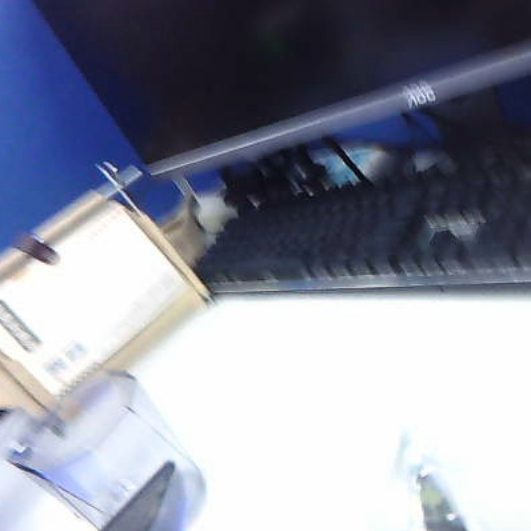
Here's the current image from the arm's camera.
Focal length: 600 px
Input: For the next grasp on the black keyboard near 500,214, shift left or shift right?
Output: Right.
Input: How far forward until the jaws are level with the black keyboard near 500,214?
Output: 34.2 centimetres.
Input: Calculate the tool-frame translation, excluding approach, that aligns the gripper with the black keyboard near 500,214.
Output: Right by 11.7 centimetres, down by 14.9 centimetres.
